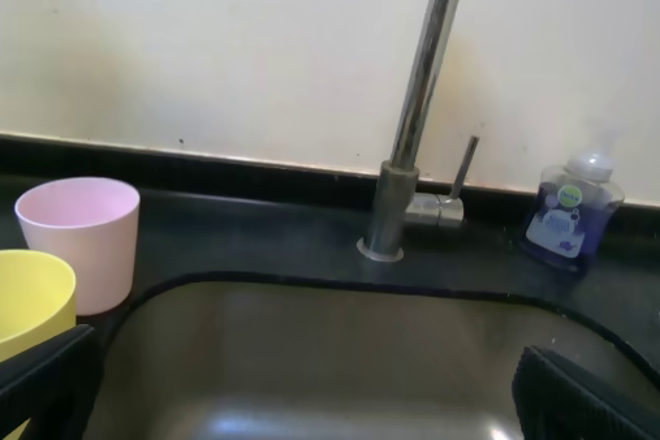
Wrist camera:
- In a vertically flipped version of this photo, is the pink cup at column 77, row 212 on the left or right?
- Left
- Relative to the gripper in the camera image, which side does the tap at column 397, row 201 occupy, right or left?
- Right
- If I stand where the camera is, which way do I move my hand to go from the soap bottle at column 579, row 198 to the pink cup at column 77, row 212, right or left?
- Left
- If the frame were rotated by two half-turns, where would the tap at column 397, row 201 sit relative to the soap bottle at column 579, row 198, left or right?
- Left
